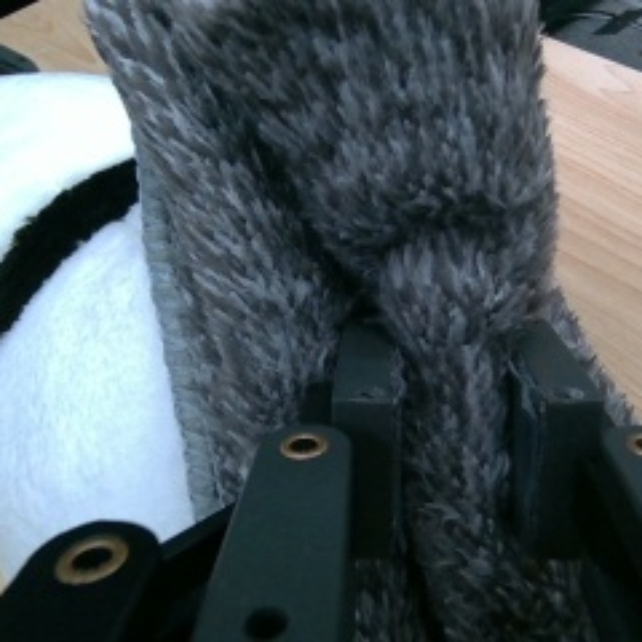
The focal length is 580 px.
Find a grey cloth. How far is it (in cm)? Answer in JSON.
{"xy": [338, 116], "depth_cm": 7.9}
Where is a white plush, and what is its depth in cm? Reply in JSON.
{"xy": [68, 434], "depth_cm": 12.4}
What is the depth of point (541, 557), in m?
0.082
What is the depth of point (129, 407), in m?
0.118
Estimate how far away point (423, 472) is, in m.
0.086
